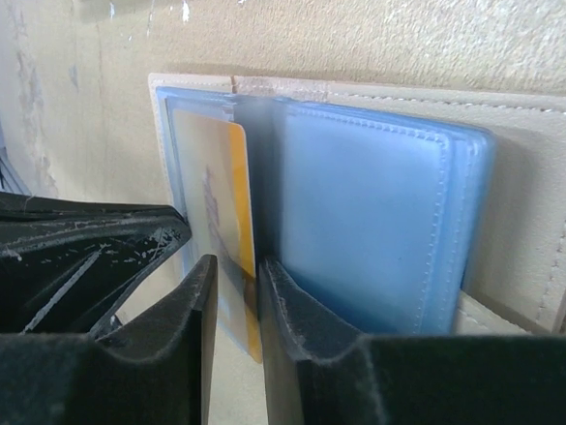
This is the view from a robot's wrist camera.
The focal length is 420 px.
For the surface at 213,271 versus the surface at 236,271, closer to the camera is the surface at 213,271.
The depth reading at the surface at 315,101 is 12cm.
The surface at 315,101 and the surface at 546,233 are 6cm apart.
